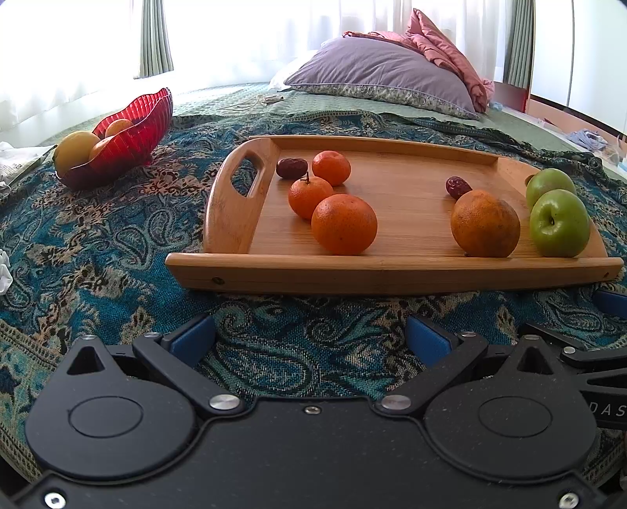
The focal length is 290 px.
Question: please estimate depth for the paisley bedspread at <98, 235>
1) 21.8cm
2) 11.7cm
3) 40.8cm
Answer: 1

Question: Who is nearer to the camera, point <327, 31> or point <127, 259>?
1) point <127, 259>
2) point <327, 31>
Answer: 1

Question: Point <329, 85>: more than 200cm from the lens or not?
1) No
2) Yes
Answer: 1

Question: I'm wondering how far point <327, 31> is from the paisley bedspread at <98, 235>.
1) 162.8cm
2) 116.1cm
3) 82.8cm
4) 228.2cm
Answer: 1

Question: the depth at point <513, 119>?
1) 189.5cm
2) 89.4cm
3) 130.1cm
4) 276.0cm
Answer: 2

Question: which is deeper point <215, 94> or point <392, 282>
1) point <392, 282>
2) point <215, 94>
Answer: 2

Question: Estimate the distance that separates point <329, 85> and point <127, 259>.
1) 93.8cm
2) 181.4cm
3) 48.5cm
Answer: 1

